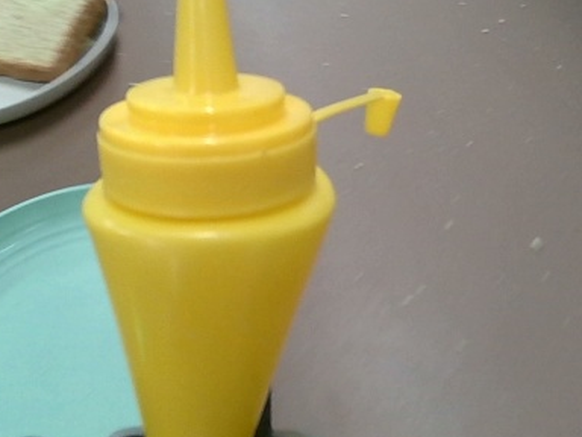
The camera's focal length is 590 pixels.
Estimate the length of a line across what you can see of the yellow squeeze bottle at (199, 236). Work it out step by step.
Actual size ≈ 3.6 cm
Opposite edges: (88, 195), (308, 276)
Size in pixels = √((308 - 88)² + (276 - 195)²) = 234 px
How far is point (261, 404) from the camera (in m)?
0.104
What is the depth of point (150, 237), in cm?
8.1
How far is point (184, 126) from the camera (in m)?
0.084
